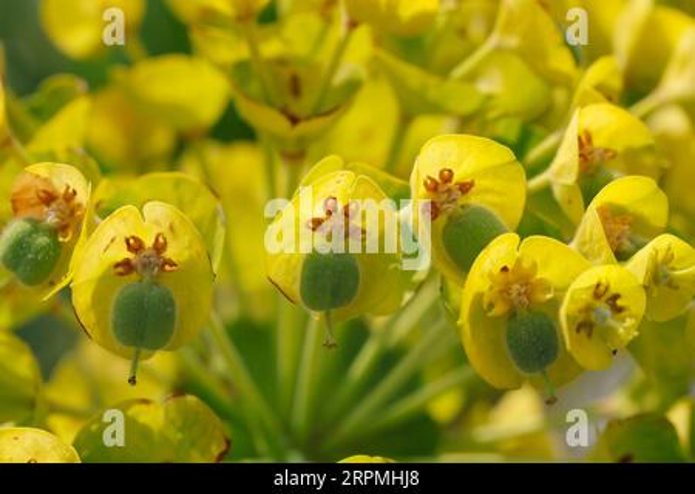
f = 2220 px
Q1. depth from camera for the spot at (155,219)
Reply in plain English.
A1. The scene depth at the spot at (155,219) is 6.2 inches.

Q2. Camera distance of the cup-shaped bract at (142,264)? Reply in plain English.
A2. The cup-shaped bract at (142,264) is at a depth of 6.3 inches.

Q3. From the camera, how far is the euphorbia flower at (323,261)? Reply in plain English.
A3. The camera sees the euphorbia flower at (323,261) at a depth of 6.2 inches.

Q4. Straight-line distance, the euphorbia flower at (323,261) to the cup-shaped bract at (142,264)? Reply in plain English.
A4. Between the euphorbia flower at (323,261) and the cup-shaped bract at (142,264), the distance is 0.5 inches.

Q5. What's the distance from my viewpoint to the green seed capsule at (144,318)? Reply in plain English.
A5. Judging by eye, the green seed capsule at (144,318) is 6.2 inches from the camera.

